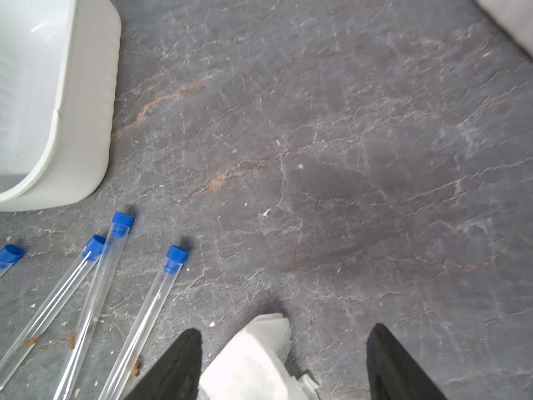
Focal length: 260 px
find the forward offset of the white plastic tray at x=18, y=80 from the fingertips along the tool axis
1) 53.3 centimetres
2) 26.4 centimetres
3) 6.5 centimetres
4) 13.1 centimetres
2

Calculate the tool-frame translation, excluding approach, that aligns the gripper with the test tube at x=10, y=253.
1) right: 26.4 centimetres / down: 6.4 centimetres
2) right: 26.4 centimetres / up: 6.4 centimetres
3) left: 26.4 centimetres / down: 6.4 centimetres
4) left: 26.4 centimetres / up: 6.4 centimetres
3

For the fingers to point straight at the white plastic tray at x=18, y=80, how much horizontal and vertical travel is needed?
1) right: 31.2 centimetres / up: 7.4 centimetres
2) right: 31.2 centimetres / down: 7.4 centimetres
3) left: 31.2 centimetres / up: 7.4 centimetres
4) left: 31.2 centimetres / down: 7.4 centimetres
3

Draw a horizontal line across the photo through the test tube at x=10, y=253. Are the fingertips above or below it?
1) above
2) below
2

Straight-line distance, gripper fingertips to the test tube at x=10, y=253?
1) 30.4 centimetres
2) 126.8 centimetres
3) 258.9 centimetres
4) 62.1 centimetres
1

